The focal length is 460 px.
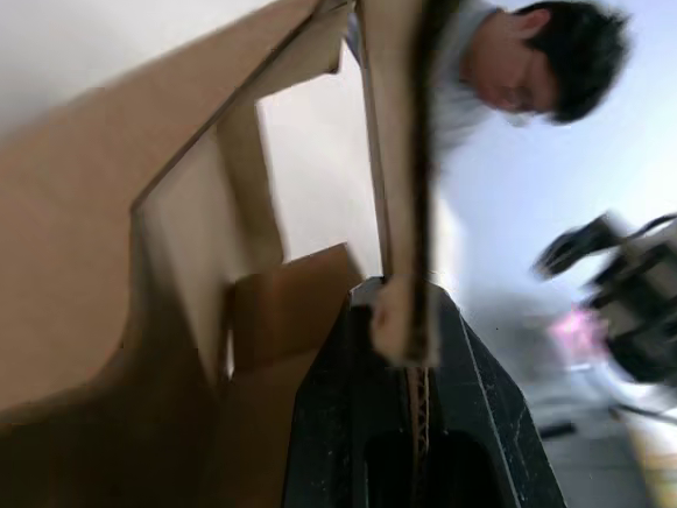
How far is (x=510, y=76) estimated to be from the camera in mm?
879

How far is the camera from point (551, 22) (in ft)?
2.793

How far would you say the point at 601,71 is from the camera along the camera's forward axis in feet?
2.763

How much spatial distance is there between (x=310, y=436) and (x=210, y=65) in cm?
4.9

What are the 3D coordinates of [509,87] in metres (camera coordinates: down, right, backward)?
(-0.327, 0.337, -0.884)

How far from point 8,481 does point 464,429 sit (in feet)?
0.313

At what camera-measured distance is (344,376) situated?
66 millimetres

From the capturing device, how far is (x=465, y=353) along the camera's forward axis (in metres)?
0.068

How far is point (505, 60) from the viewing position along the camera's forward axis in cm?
87.8

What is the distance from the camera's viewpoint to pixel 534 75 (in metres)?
0.865

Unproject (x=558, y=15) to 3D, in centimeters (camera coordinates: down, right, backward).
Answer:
(-45.6, 42.1, -84.9)

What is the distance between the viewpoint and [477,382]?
63 millimetres

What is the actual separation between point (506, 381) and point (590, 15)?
1.005 m

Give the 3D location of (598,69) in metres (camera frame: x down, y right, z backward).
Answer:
(-0.350, 0.492, -0.840)

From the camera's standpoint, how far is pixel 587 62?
0.837 metres
